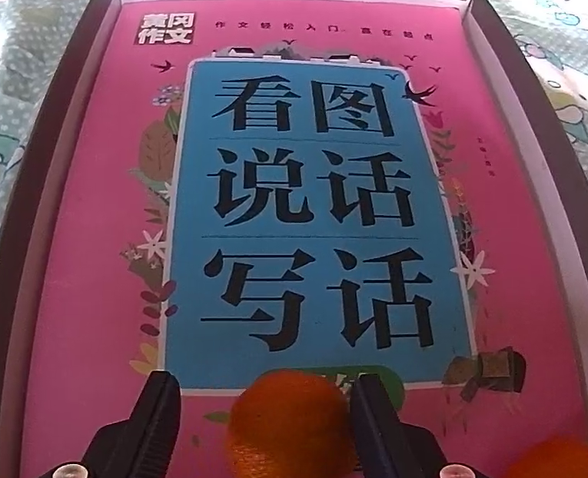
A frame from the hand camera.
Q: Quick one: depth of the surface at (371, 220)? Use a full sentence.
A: The surface at (371, 220) is at a depth of 18.9 centimetres.
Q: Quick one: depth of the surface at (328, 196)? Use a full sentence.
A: The surface at (328, 196) is at a depth of 19.3 centimetres.
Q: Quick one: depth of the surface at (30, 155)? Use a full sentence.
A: The surface at (30, 155) is at a depth of 15.9 centimetres.
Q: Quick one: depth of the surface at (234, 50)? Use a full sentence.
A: The surface at (234, 50) is at a depth of 23.7 centimetres.
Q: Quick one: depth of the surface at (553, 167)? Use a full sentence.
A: The surface at (553, 167) is at a depth of 19.9 centimetres.
